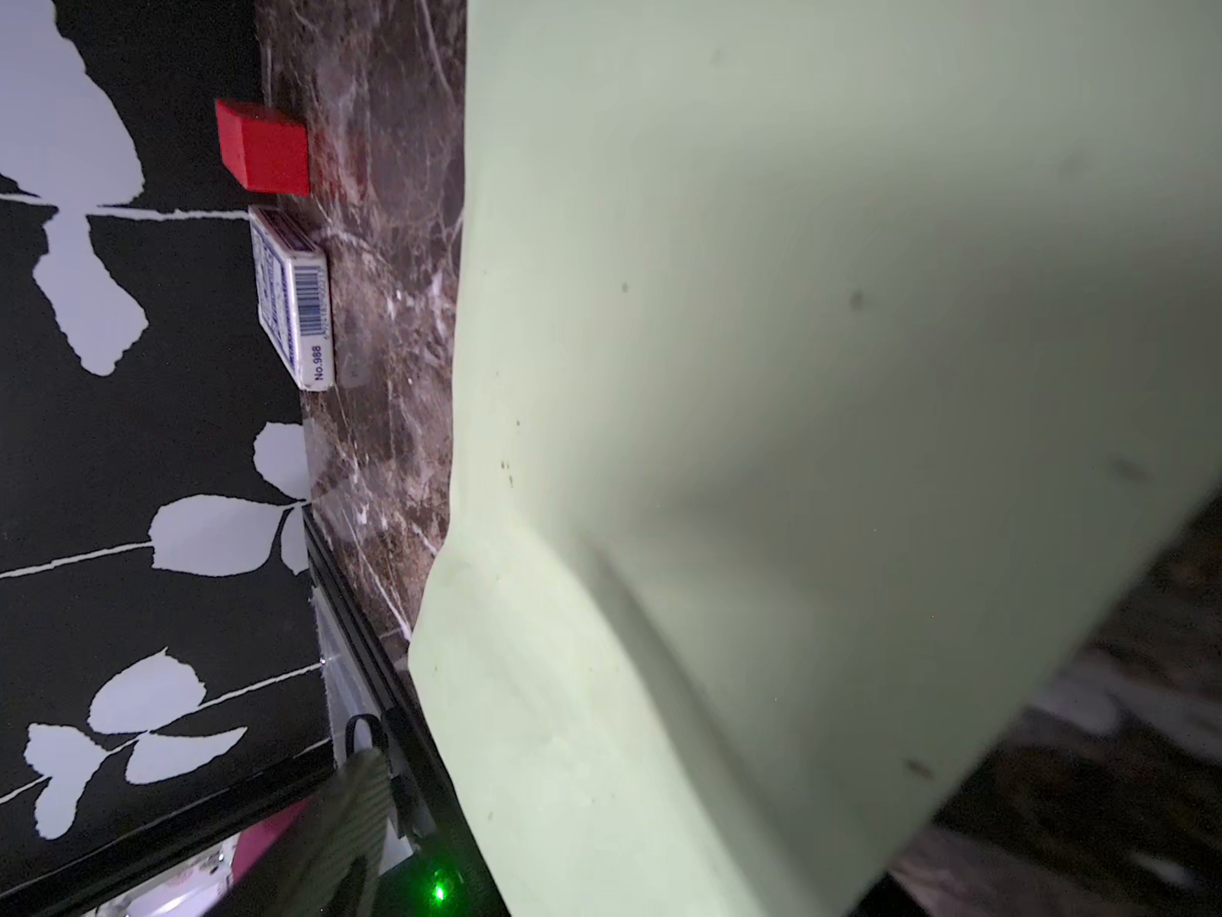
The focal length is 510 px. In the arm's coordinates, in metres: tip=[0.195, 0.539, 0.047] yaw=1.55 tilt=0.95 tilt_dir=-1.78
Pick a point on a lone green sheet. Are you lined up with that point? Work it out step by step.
Lone green sheet: at (829, 397)
Spot straight below the gripper: (668, 700)
Gap right in the picture ≈ 0.025 m
Gap up in the picture ≈ 0.065 m
Picture right, in the arm's axes = (cos(yaw), sin(yaw)) = (cos(1.55), sin(1.55)) = (0.021, 1.000)
Picture up, in the arm's axes = (-sin(yaw), cos(yaw)) = (-1.000, 0.021)
Move = gap right · picture right + gap up · picture up = 0.025 · (0.021, 1.000) + 0.065 · (-1.000, 0.021) = (-0.064, 0.026) m
Target = tip + move = (0.195, 0.539) + (-0.064, 0.026) = (0.131, 0.565) m
Length of the move = √((-0.064)² + 0.026²) = 0.069 m
Lined up (within 0.02 m)? 0.069 ≥ 0.02, so no
